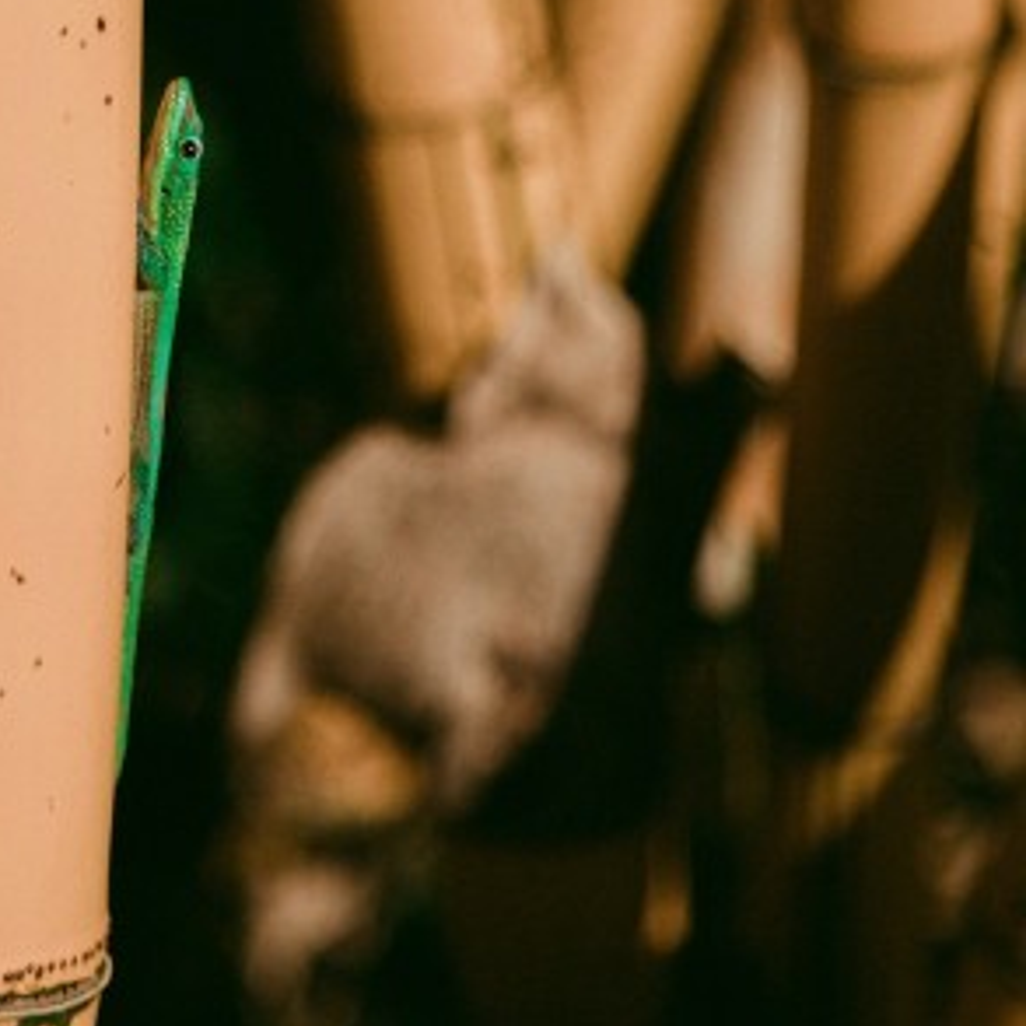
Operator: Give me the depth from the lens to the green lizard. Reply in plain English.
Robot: As far as I can tell, the green lizard is 66.0 centimetres from the camera.
